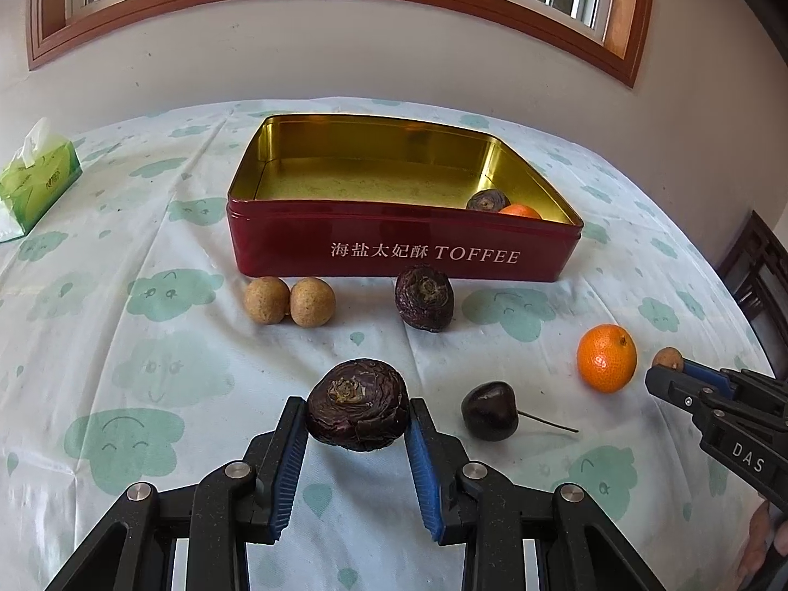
Quick check: how far is the bright orange mandarin located at [606, 357] from the dark purple wrinkled round fruit located at [358, 413]? Answer in a sentence.
The distance from the bright orange mandarin to the dark purple wrinkled round fruit is 145 millimeters.

Quick one: is the dark purple wrinkled round fruit under 14 millimeters wide? True or false?
False

How far away does the stem sit from the point where this was shot? Answer in a sentence.
Along the camera's viewing axis, the stem is 144 millimeters out.

